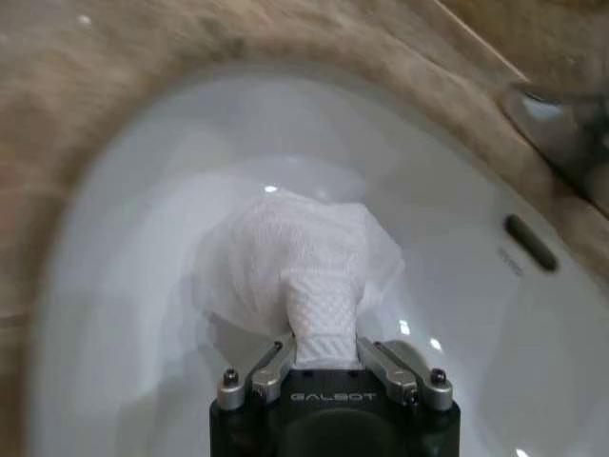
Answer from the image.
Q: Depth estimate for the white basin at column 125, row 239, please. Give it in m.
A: 0.214 metres.
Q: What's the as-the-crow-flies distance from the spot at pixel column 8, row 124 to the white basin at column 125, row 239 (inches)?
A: 3.0 inches.
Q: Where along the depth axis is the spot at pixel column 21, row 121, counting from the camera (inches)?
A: 6.8 inches.
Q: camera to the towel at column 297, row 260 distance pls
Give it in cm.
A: 17.7 centimetres.
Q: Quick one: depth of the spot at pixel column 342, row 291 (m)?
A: 0.170 metres.
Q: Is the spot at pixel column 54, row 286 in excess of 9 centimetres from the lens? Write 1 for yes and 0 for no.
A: 1
